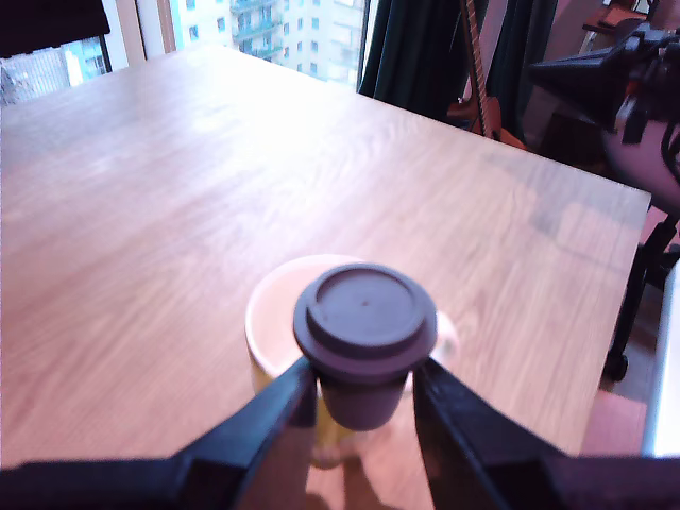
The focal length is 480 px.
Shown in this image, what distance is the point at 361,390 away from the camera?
0.105m

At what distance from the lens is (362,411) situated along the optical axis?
118 millimetres

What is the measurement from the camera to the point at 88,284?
337 mm

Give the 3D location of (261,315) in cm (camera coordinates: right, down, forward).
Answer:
(-3.7, 2.9, 23.4)

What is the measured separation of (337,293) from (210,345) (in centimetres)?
22.3

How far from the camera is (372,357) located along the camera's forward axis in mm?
94

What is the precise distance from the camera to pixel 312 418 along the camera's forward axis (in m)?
0.121

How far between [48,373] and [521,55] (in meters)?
1.666

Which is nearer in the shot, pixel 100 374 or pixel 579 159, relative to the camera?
pixel 100 374

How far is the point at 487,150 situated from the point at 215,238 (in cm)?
31.2

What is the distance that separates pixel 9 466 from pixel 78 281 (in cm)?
13.1

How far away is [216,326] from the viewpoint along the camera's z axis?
1.044 feet

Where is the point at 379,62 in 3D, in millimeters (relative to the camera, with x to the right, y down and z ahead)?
(100, -473, 1184)

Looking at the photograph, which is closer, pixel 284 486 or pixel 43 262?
pixel 284 486

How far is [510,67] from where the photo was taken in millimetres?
1586

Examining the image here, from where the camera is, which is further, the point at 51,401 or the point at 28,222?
the point at 28,222

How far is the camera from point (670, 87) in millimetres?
308
